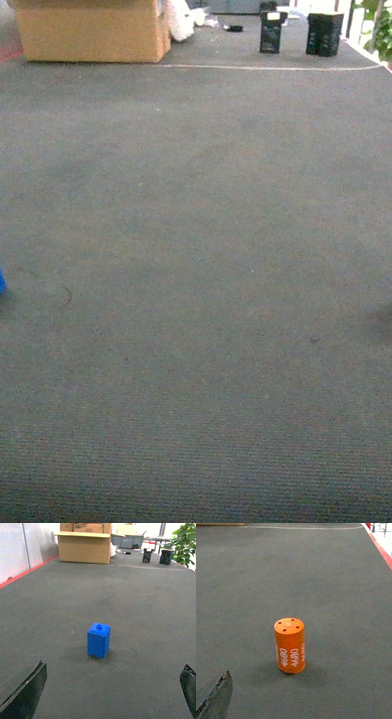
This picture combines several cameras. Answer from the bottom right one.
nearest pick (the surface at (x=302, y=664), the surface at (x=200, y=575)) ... the surface at (x=302, y=664)
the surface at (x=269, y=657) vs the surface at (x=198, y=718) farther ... the surface at (x=269, y=657)
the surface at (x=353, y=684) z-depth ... 374 mm
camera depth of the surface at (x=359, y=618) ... 539 mm
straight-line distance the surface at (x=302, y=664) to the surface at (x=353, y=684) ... 84 mm
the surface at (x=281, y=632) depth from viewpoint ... 363 mm
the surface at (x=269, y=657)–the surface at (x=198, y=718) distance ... 363 mm
